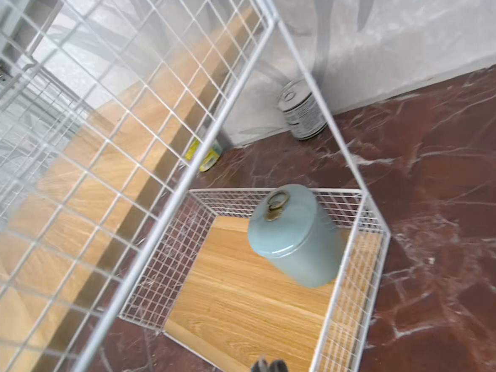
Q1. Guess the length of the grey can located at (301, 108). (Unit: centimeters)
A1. 9.6 cm.

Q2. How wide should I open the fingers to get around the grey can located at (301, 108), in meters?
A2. 0.055 m.

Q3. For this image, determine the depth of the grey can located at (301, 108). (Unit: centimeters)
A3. 43.9 cm.

